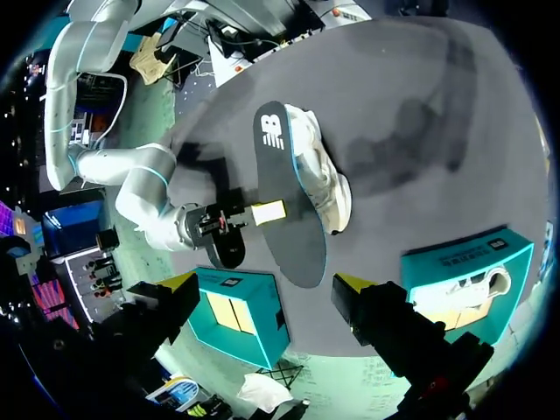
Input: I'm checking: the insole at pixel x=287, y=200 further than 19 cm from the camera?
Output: Yes.
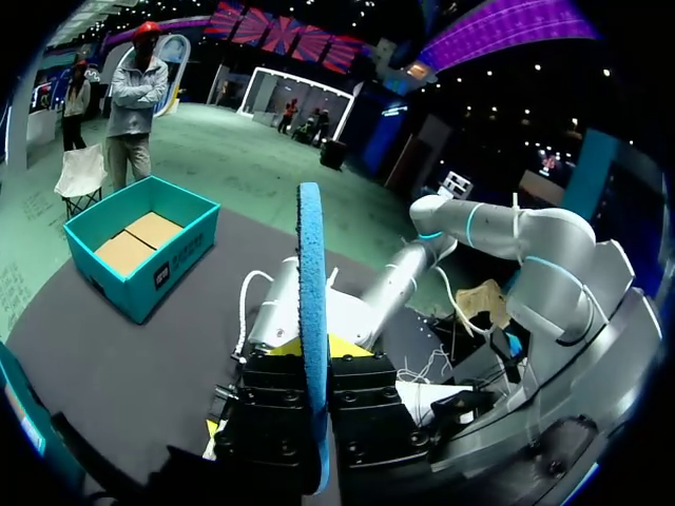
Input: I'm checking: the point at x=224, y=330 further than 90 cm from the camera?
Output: No.
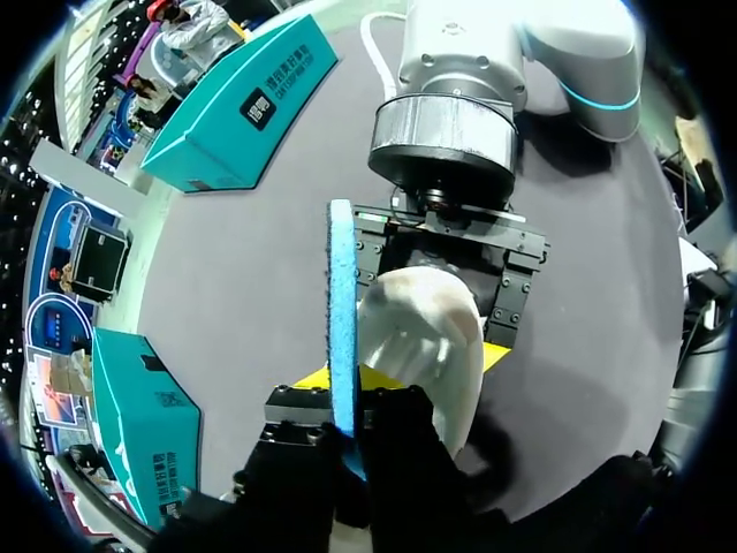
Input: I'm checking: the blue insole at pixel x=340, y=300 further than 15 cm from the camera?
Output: No.
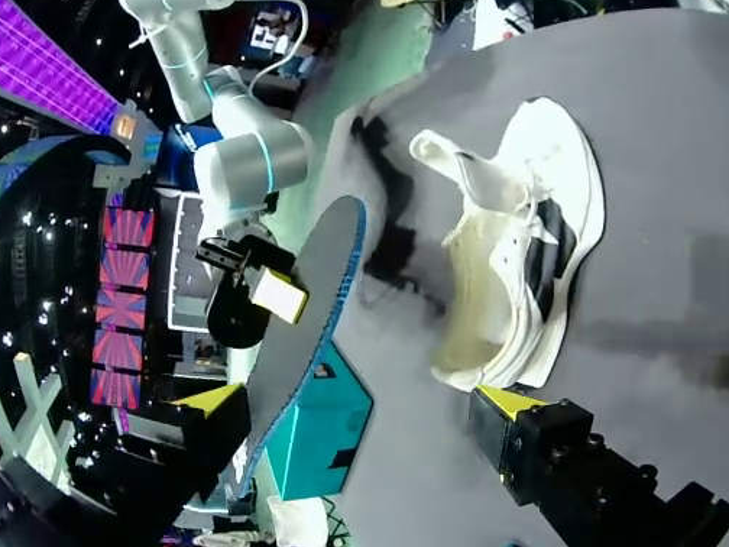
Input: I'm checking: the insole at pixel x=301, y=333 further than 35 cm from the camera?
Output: No.
